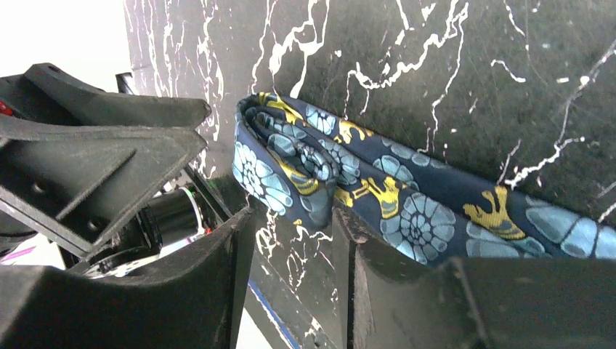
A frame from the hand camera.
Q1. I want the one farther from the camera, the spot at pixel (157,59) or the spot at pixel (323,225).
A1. spot at pixel (157,59)

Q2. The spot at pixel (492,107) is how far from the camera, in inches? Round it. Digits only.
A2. 5

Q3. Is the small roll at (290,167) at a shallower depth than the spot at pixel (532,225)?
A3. No

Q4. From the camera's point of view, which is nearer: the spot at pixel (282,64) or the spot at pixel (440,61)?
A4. spot at pixel (440,61)

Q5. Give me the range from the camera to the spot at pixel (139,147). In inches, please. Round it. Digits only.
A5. 6

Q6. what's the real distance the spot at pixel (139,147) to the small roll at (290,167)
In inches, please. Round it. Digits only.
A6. 3

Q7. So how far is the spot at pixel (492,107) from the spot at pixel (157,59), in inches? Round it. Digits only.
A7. 15

